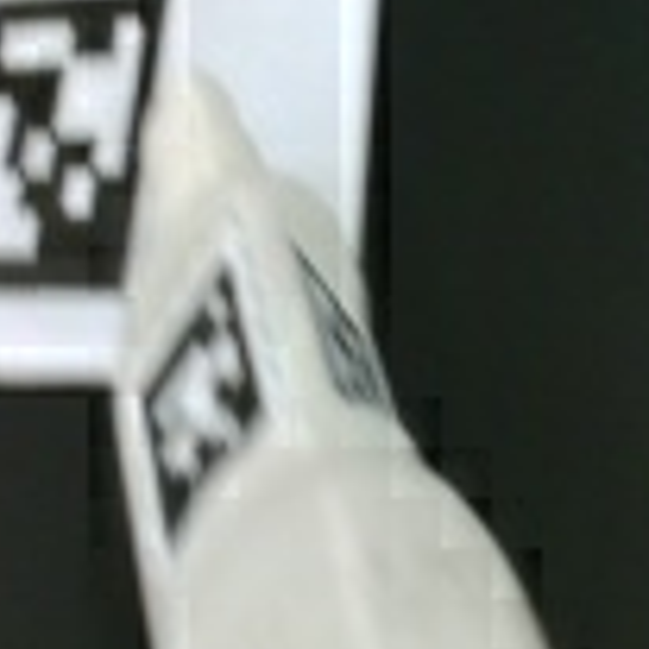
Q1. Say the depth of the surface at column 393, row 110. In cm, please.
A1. Close to 21.3 cm.

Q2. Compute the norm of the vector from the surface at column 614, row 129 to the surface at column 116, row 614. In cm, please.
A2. Looks like 11.2 cm.

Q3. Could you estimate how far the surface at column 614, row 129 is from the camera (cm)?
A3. About 19.9 cm from the camera.

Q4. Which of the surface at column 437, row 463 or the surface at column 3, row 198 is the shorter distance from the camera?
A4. The surface at column 437, row 463 is closer to the camera.

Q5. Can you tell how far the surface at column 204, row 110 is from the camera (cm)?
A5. Maybe 17.3 cm.

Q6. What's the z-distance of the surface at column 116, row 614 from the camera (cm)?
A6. The surface at column 116, row 614 sits about 19.3 cm away.

